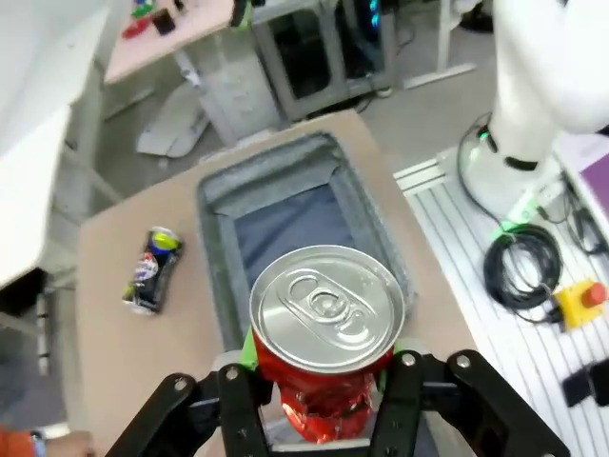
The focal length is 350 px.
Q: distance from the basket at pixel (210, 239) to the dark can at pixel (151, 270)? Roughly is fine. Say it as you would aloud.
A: Eleven centimetres.
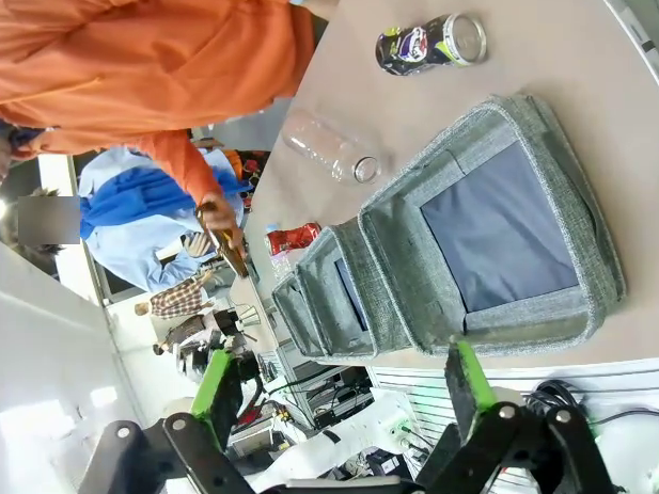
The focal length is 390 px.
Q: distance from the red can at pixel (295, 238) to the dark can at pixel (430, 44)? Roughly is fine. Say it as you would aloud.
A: Fifty-seven centimetres.
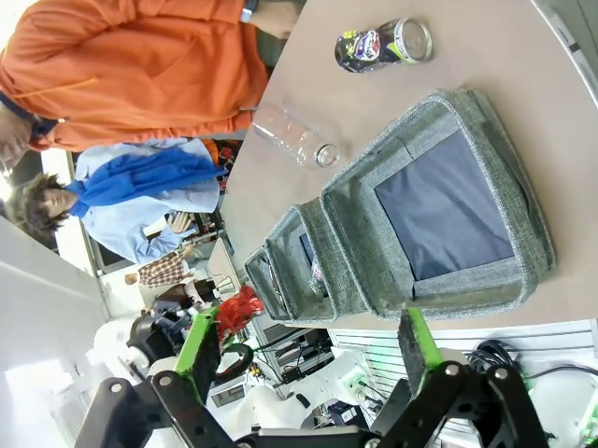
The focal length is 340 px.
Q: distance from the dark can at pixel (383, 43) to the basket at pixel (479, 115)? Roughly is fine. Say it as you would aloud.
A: Fourteen centimetres.
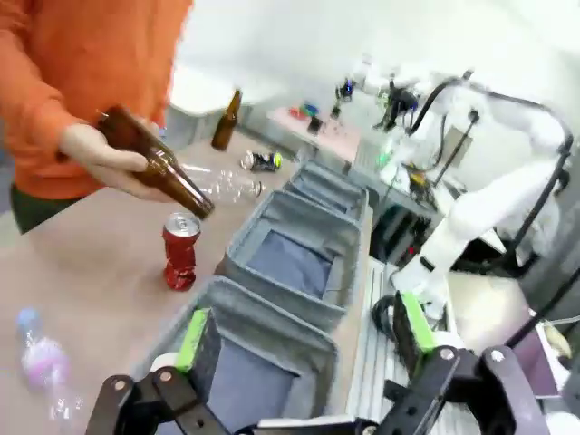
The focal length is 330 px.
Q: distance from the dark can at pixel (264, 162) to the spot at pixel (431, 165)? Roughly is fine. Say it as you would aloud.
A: One hundred ninety-nine centimetres.
